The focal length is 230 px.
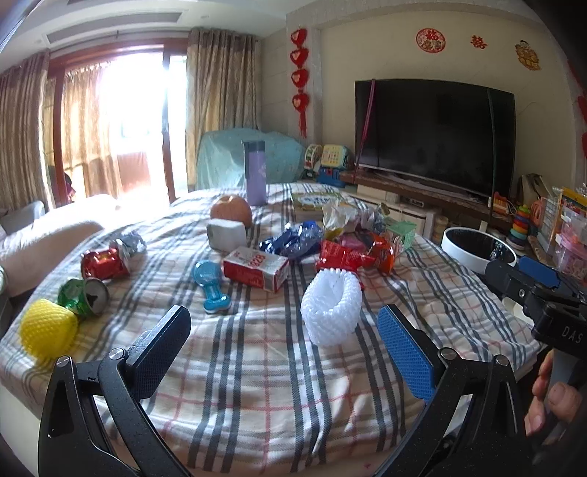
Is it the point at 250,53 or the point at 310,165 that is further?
the point at 250,53

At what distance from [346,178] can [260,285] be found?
57.30 inches

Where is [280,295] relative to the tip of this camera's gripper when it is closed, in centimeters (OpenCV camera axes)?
(-0.2, 3.6, 16.2)

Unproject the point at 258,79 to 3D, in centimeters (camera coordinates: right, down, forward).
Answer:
(-30.6, -210.3, 238.0)

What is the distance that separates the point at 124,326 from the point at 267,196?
0.60 meters

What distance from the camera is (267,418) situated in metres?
0.14

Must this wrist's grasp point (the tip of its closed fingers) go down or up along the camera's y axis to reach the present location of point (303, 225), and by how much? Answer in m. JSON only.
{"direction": "up", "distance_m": 0.060}

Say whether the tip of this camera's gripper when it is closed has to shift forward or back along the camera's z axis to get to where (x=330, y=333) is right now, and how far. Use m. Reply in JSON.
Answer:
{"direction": "forward", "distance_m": 0.065}

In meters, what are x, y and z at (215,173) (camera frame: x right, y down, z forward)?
(-0.646, -0.653, 2.057)

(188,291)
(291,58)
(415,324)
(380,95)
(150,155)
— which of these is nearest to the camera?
(415,324)

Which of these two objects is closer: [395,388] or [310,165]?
[395,388]

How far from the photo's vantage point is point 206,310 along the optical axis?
262 mm

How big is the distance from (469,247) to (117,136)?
13.509 ft

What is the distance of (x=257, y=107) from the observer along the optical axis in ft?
8.36

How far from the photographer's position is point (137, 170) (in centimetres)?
298.1

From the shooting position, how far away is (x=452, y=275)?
307mm

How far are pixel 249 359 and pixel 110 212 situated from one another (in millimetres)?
1803

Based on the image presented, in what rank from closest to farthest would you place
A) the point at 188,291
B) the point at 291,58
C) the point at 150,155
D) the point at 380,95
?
the point at 188,291 → the point at 380,95 → the point at 291,58 → the point at 150,155

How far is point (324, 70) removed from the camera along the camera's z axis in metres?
1.73

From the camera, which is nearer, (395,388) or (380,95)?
(395,388)

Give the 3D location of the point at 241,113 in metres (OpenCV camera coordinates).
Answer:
(-0.504, -1.573, 2.454)

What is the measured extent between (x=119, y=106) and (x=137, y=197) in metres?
1.56

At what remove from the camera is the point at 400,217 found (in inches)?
50.90

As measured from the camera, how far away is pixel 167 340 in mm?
81

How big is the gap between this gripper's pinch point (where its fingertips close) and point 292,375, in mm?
106

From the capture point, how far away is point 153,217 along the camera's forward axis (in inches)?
22.54

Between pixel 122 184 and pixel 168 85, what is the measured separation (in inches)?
73.03
